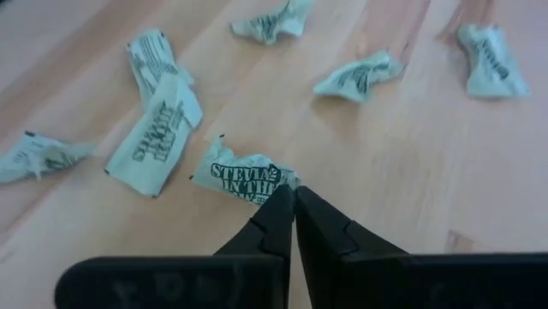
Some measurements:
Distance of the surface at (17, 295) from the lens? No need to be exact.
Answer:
11 centimetres
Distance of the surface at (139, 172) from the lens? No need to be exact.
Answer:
13 centimetres
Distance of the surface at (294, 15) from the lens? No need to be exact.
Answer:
18 centimetres
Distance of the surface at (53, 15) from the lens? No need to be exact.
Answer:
19 centimetres
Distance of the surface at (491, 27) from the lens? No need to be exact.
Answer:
19 centimetres
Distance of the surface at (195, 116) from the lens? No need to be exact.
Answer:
15 centimetres
